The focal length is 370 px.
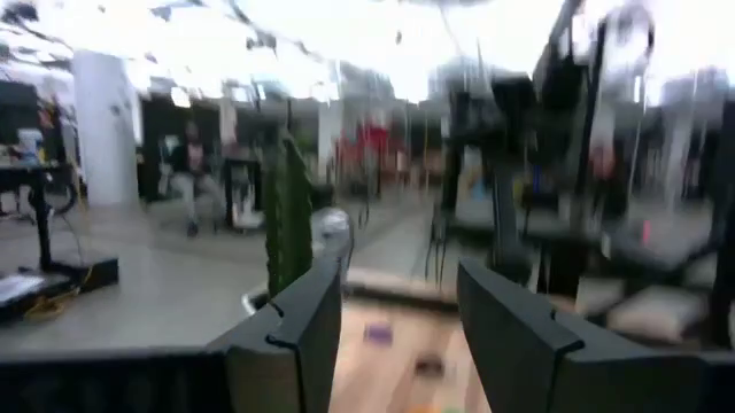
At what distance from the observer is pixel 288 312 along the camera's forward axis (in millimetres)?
71

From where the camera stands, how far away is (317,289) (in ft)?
0.27

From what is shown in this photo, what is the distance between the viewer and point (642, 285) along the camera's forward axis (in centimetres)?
71.5

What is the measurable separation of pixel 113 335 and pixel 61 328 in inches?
13.56

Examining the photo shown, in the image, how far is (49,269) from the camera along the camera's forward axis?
2471mm

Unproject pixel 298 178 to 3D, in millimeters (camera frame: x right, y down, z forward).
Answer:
(-95, -43, 485)

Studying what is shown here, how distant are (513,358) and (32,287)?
9.942ft

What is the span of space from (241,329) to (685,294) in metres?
0.87

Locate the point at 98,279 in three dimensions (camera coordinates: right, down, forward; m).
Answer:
(-1.963, 0.492, 2.646)

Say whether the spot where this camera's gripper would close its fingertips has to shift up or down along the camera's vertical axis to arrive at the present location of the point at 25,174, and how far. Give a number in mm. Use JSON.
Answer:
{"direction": "up", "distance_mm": 227}

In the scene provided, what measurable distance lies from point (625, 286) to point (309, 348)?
82.8 centimetres

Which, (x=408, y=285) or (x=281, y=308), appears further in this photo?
(x=408, y=285)

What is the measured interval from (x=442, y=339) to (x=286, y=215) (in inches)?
11.97

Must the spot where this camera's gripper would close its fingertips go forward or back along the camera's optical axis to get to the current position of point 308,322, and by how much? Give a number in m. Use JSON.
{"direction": "back", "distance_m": 0.042}

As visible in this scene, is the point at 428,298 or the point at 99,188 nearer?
the point at 428,298

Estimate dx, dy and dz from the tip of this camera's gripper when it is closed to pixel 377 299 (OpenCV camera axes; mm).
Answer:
(1, 145, 574)

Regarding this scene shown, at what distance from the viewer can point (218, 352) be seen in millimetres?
36

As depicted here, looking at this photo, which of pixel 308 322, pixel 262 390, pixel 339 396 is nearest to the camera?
pixel 262 390

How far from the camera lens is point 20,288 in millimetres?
2216

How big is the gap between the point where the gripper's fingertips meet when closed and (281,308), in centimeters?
4.6

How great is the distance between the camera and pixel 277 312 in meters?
0.07

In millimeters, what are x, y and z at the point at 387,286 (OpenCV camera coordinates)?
(33, 148, 731)

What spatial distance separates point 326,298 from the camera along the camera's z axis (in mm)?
80

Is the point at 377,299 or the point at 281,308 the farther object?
the point at 377,299

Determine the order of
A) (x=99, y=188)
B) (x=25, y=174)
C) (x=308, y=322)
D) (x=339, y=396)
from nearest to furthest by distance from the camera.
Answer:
(x=308, y=322)
(x=339, y=396)
(x=25, y=174)
(x=99, y=188)

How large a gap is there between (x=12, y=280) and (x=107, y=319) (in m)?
0.69

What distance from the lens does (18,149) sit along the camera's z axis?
208.0 cm
